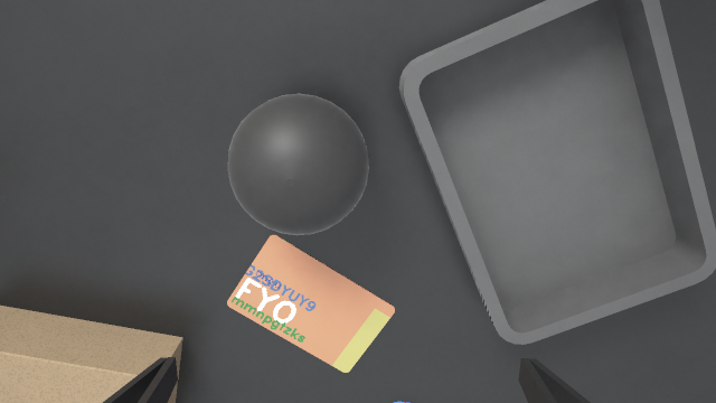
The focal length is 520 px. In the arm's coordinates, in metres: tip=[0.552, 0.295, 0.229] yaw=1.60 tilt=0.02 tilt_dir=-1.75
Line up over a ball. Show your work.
Ball: pixel (298, 163)
Going straight down, the gripper lands at: (355, 200)
Offset right in the image ~ -0.024 m
Offset up in the image ~ 0.021 m
Image right, in the arm's axes = (cos(yaw), sin(yaw)) = (cos(1.60), sin(1.60)) = (-0.029, 1.000)
Image up, in the arm's axes = (-sin(yaw), cos(yaw)) = (-1.000, -0.029)
Move = offset right * image right + offset up * image up = -0.024 * (-0.029, 1.000) + 0.021 * (-1.000, -0.029) = (-0.020, -0.025) m
Target = tip + move = (0.552, 0.295) + (-0.020, -0.025) = (0.532, 0.270) m
Distance to move = sqrt((-0.020)**2 + (-0.025)**2) = 0.032 m
Already lined up (within 0.02 m)? 0.032 >= 0.02, so no
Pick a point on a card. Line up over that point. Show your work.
Card: pixel (310, 305)
Going straight down, the gripper lands at: (355, 200)
Offset right in the image ~ -0.026 m
Offset up in the image ~ -0.078 m
Image right, in the arm's axes = (cos(yaw), sin(yaw)) = (cos(1.60), sin(1.60)) = (-0.029, 1.000)
Image up, in the arm's axes = (-sin(yaw), cos(yaw)) = (-1.000, -0.029)
Move = offset right * image right + offset up * image up = -0.026 * (-0.029, 1.000) + (-0.078) * (-1.000, -0.029) = (0.079, -0.024) m
Target = tip + move = (0.552, 0.295) + (0.079, -0.024) = (0.631, 0.271) m
Distance to move = sqrt(0.079**2 + (-0.024)**2) = 0.083 m
Already lined up (within 0.02 m)? 0.083 >= 0.02, so no
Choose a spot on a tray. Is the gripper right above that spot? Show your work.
Tray: pixel (565, 162)
Going straight down, the gripper lands at: (355, 200)
Offset right in the image ~ 0.112 m
Offset up in the image ~ 0.010 m
Image right, in the arm's axes = (cos(yaw), sin(yaw)) = (cos(1.60), sin(1.60)) = (-0.029, 1.000)
Image up, in the arm's axes = (-sin(yaw), cos(yaw)) = (-1.000, -0.029)
Move = offset right * image right + offset up * image up = 0.112 * (-0.029, 1.000) + 0.010 * (-1.000, -0.029) = (-0.013, 0.112) m
Target = tip + move = (0.552, 0.295) + (-0.013, 0.112) = (0.539, 0.407) m
Distance to move = sqrt((-0.013)**2 + 0.112**2) = 0.113 m
Lined up (within 0.02 m)? 0.113 >= 0.02, so no
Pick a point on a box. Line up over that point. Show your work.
Box: pixel (73, 357)
Going straight down, the gripper lands at: (355, 200)
Offset right in the image ~ -0.149 m
Offset up in the image ~ -0.093 m
Image right, in the arm's axes = (cos(yaw), sin(yaw)) = (cos(1.60), sin(1.60)) = (-0.029, 1.000)
Image up, in the arm's axes = (-sin(yaw), cos(yaw)) = (-1.000, -0.029)
Move = offset right * image right + offset up * image up = -0.149 * (-0.029, 1.000) + (-0.093) * (-1.000, -0.029) = (0.097, -0.146) m
Target = tip + move = (0.552, 0.295) + (0.097, -0.146) = (0.649, 0.149) m
Distance to move = sqrt(0.097**2 + (-0.146)**2) = 0.175 m
Already lined up (within 0.02 m)? 0.175 >= 0.02, so no
